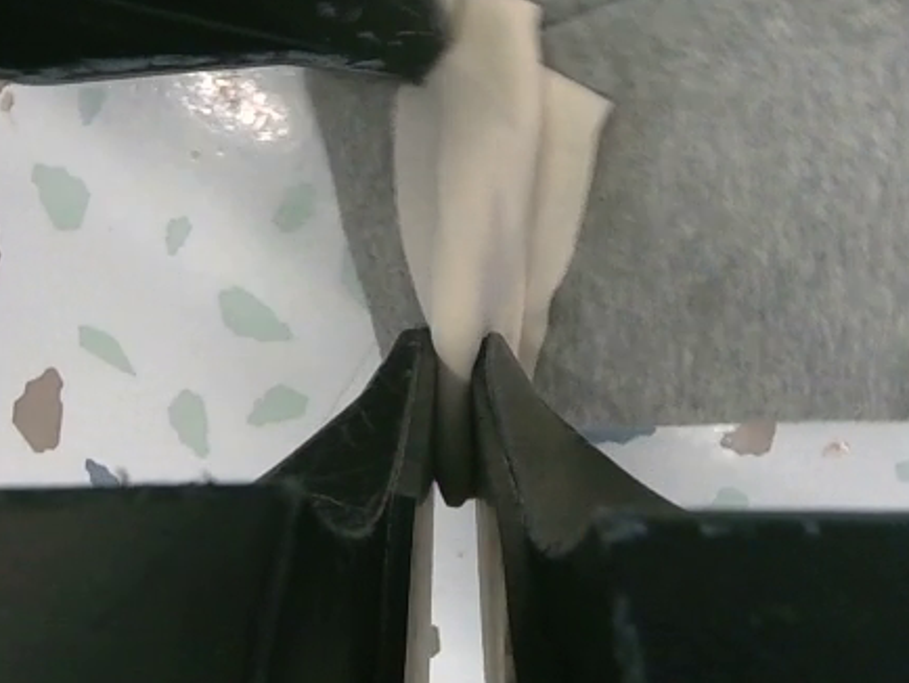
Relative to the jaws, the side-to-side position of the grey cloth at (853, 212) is 7.5cm right.
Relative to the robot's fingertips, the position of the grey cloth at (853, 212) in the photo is higher.
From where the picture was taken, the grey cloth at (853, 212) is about 15.5cm away.
